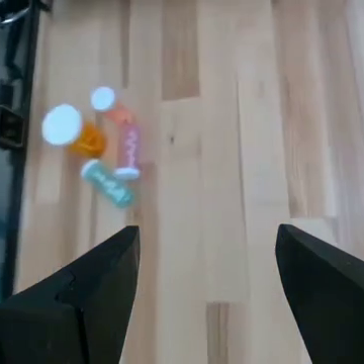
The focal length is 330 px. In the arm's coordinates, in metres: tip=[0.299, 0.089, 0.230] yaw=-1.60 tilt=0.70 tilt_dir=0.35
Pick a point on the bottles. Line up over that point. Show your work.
Bottles: at (90, 140)
Going straight down, the gripper lands at: (261, 266)
Offset right in the picture ≈ -0.175 m
Offset up in the picture ≈ 0.137 m
Picture right, in the arm's axes = (cos(yaw), sin(yaw)) = (cos(-1.60), sin(-1.60)) = (-0.029, -1.000)
Picture up, in the arm's axes = (-sin(yaw), cos(yaw)) = (1.000, -0.029)
Move = offset right × picture right + offset up × picture up = -0.175 × (-0.029, -1.000) + 0.137 × (1.000, -0.029) = (0.142, 0.171) m
Target = tip + move = (0.299, 0.089) + (0.142, 0.171) = (0.441, 0.260) m
Length of the move = √(0.142² + 0.171²) = 0.222 m
Lined up before moving (within 0.02 m)? 0.222 ≥ 0.02, so no
